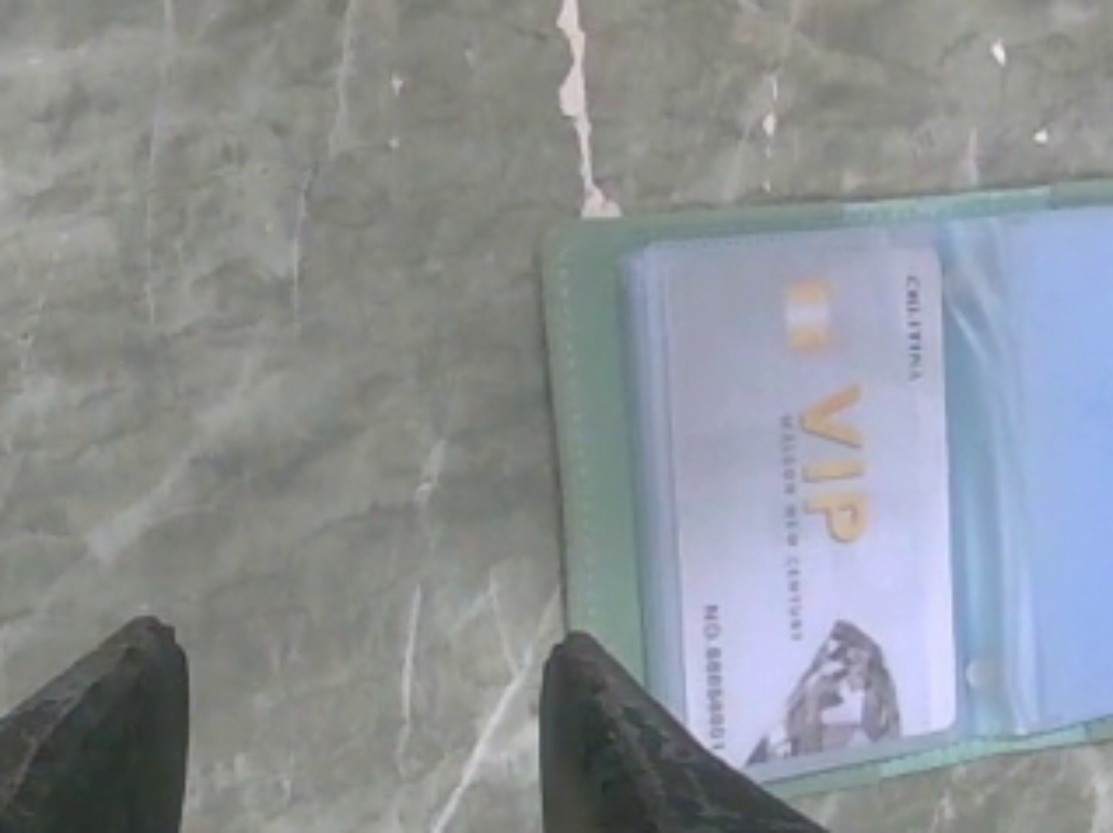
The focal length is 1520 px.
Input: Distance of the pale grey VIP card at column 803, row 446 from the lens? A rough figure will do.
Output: 26 cm
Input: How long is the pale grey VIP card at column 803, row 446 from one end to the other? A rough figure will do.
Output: 9 cm
